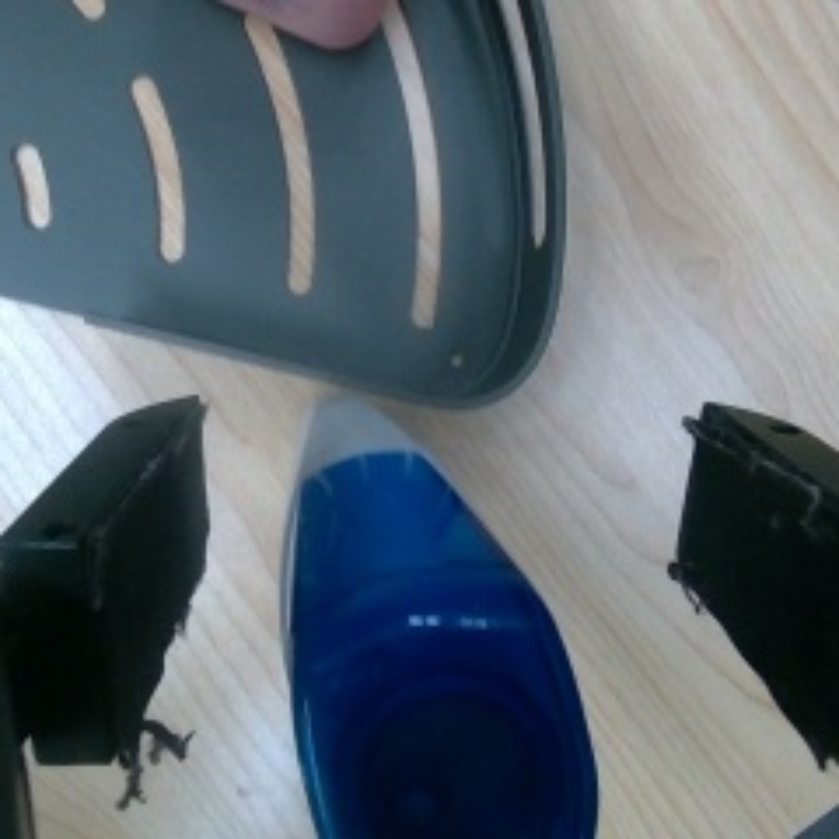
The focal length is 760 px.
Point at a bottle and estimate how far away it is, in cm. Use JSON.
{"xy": [438, 721], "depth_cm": 8.1}
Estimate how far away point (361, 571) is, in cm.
8.7
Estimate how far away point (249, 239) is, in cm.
23.7
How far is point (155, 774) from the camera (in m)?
0.248
